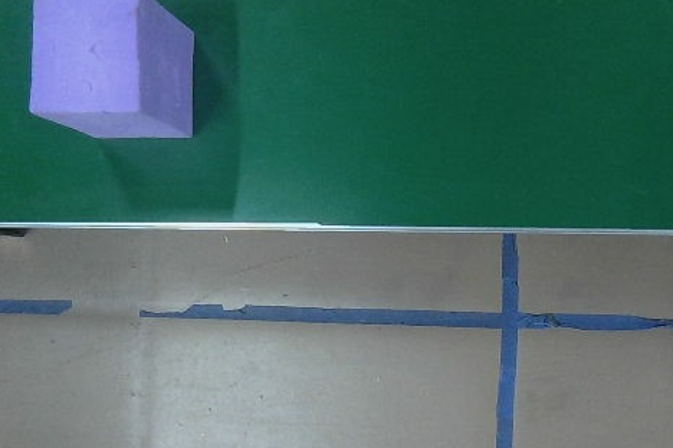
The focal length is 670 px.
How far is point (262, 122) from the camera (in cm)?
36.7
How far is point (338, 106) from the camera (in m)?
0.361
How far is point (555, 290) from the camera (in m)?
0.420
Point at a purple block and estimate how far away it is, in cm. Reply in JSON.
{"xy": [108, 81], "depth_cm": 30.8}
